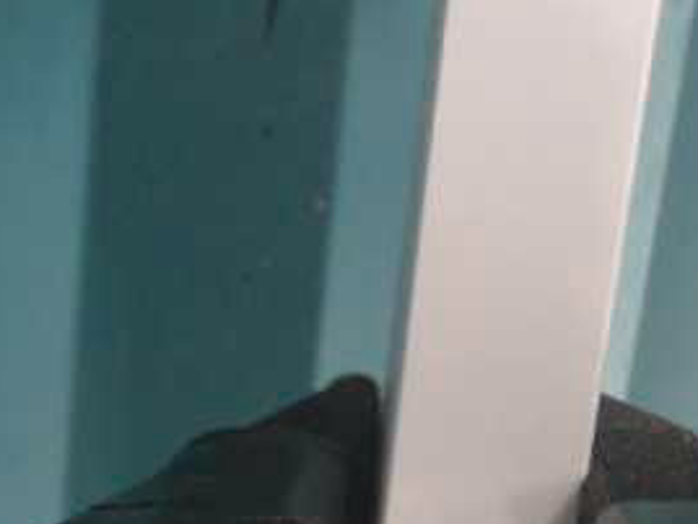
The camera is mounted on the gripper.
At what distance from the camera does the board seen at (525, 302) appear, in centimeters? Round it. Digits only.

12

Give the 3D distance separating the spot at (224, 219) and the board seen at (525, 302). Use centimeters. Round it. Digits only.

10

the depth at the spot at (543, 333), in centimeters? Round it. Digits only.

12

